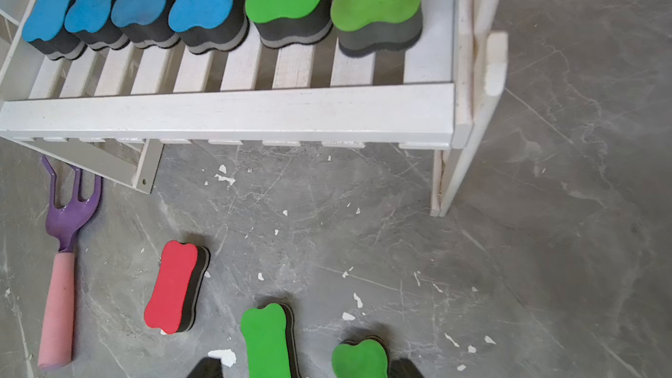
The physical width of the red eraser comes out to 3.8 centimeters.
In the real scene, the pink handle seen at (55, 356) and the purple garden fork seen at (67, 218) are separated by 13.2 centimeters, point to point.
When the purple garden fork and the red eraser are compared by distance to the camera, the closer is the red eraser.
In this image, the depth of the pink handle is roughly 30.0 centimeters.
